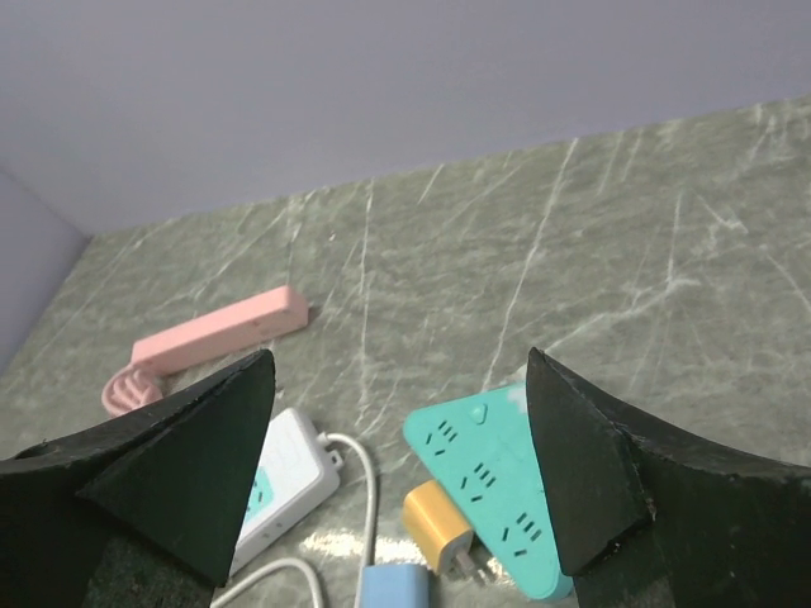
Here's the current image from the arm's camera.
Query: If columns are counted from the image's left edge, is the yellow plug's column number minus the white power strip's positive or negative?
Result: positive
Query: Sweeping your eyes across the image from right to left, which do you reach first, the white power strip or the yellow plug?
Result: the yellow plug
